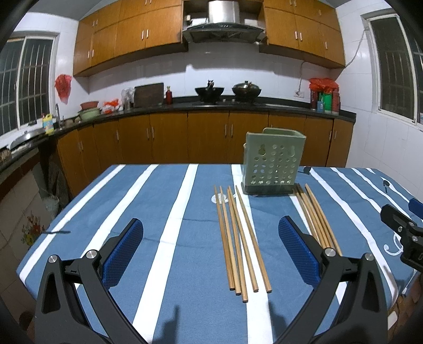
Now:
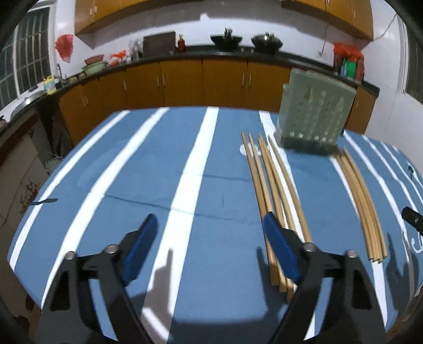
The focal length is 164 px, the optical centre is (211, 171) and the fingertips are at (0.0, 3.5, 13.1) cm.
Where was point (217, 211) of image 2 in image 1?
[192, 242]
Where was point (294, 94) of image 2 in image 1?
[250, 151]
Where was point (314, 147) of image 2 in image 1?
[274, 189]
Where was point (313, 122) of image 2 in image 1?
[270, 170]
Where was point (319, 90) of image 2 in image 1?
[270, 144]
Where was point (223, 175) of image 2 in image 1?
[197, 218]
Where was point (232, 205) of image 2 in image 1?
[203, 238]
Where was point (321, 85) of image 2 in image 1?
[271, 139]
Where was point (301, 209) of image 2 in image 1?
[256, 240]
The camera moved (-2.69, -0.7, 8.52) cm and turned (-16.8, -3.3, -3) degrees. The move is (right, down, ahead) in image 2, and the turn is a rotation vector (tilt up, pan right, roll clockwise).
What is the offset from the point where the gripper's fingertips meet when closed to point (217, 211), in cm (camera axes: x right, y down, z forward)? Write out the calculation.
Same point in image 1: (192, 242)
Lens distortion: too large to triangulate
Depth ≈ 18.1 cm
Right of the camera = (x − centre x) × depth ÷ focal length = (217 − 211) × 18.1 ÷ 164 = 0.7 cm
Down from the camera = (y − centre y) × depth ÷ focal length = (211 − 171) × 18.1 ÷ 164 = 4.4 cm
Offset = (right, down, depth) − fingertips = (0.7, 4.4, 18.1) − (0.0, 3.5, 13.1) = (0.7, 0.9, 5.0) cm
Is that point where the fingertips would close? no
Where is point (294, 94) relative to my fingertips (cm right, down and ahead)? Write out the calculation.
Same point in image 1: (250, 151)
Lens distortion: too large to triangulate
Depth ≈ 20.7 cm
Right of the camera ≈ 12.9 cm
Down from the camera ≈ -11.9 cm
Offset = (right, down, depth) − fingertips = (12.9, -11.9, 20.7) − (0.0, 3.5, 13.1) = (12.9, -15.4, 7.6) cm
Is that point where the fingertips would close? no
